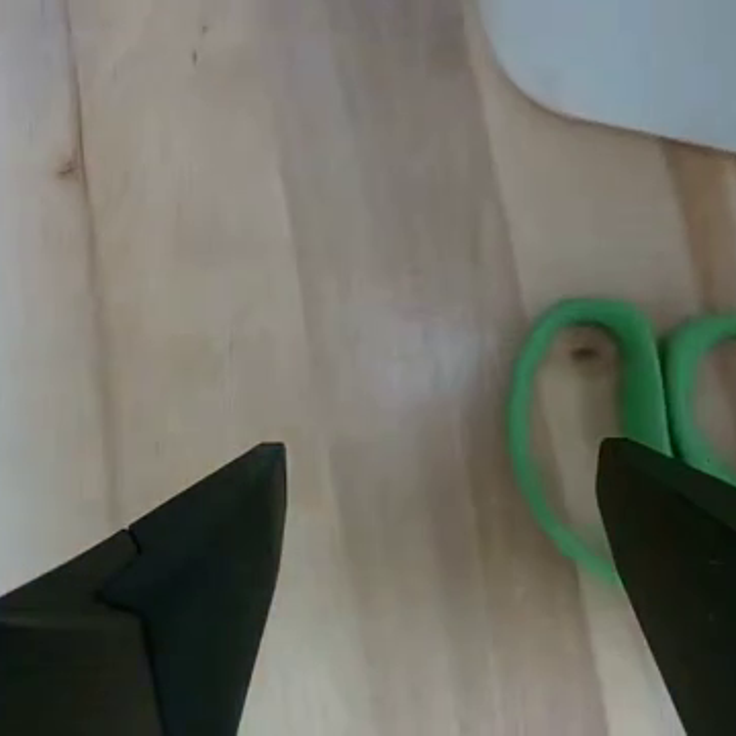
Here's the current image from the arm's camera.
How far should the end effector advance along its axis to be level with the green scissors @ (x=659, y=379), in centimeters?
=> 1.7 centimeters
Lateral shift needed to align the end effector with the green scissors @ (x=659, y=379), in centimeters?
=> right by 3.8 centimeters
